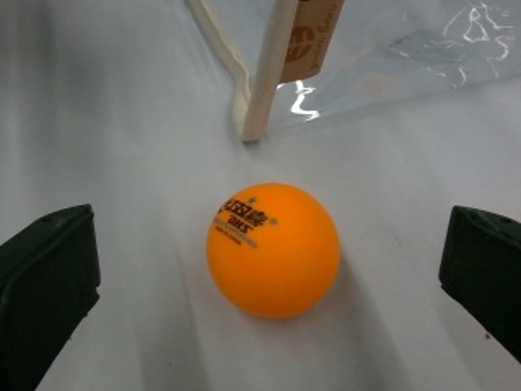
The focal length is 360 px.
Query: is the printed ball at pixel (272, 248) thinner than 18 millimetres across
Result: No
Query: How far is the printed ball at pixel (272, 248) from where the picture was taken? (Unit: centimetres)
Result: 9.0 centimetres
